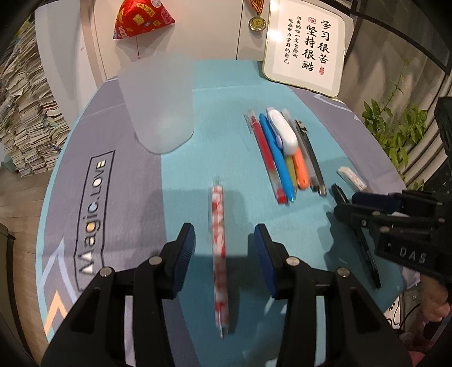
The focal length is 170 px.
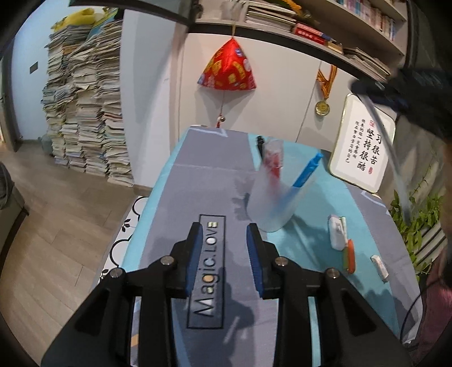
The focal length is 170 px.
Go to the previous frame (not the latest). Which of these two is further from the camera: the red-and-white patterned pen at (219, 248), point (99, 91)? Point (99, 91)
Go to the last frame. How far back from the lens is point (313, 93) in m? About 0.552 m
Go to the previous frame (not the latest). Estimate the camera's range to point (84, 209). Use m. About 0.135 m
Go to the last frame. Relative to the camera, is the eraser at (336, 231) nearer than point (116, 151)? Yep
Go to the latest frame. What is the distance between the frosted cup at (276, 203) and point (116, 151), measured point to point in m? About 0.940 m
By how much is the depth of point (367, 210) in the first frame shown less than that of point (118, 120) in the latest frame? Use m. 0.604 m
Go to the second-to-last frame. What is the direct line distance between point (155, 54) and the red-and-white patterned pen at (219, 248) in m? About 0.657 m
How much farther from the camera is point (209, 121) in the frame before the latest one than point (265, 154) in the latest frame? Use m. 0.032 m
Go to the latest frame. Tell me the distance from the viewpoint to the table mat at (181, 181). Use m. About 0.296 m
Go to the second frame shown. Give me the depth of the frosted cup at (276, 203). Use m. About 0.208 m
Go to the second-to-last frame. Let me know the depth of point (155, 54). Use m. About 0.449 m
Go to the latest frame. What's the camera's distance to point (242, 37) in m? About 0.452 m
